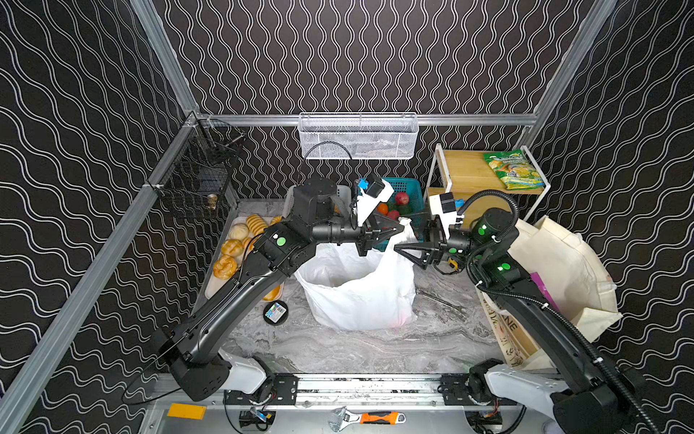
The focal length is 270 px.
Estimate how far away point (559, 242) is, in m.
0.776
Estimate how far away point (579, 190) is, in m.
0.776
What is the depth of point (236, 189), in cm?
123.4
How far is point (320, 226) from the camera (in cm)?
49.3
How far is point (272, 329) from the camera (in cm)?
86.7
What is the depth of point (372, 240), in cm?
49.6
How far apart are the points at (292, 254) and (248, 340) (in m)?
0.561
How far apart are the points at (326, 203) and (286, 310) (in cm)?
56.5
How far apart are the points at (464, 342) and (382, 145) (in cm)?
71.4
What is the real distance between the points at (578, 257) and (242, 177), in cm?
122.1
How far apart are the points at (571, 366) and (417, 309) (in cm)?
50.6
